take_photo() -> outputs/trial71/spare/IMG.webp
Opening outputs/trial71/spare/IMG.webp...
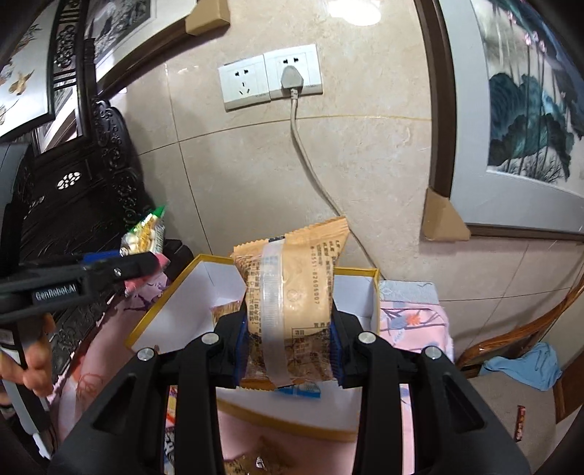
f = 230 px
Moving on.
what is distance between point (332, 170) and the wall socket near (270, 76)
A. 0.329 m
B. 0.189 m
B.
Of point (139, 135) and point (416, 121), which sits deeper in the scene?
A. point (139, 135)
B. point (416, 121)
A.
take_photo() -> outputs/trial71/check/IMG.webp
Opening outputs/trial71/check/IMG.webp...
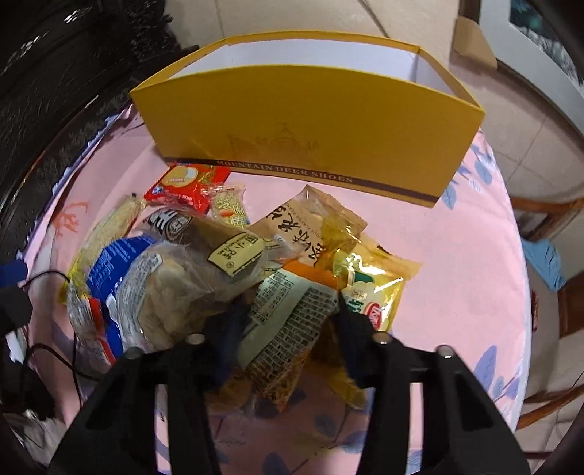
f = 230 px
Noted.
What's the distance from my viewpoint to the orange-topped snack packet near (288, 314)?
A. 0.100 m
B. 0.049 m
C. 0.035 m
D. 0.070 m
A.
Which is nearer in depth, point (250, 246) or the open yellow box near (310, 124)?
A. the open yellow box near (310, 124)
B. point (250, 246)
B.
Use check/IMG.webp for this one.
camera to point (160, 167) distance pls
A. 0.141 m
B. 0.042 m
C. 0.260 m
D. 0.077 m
C.
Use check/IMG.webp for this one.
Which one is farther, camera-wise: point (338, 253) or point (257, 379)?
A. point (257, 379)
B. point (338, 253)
B.
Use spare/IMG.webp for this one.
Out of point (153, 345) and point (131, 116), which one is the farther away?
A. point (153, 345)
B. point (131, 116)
B.
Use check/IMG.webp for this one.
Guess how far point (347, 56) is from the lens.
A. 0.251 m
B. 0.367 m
A.
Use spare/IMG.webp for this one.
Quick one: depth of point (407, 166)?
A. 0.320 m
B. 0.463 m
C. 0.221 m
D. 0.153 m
A.
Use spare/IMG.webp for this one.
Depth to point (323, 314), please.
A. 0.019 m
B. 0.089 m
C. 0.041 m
B.
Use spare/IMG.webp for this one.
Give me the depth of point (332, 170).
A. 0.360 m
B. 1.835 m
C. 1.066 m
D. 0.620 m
A.
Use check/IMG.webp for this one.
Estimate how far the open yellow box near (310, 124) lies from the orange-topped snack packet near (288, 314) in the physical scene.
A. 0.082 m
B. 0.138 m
B.
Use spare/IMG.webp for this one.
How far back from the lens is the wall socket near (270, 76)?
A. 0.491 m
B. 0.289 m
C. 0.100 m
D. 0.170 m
B.
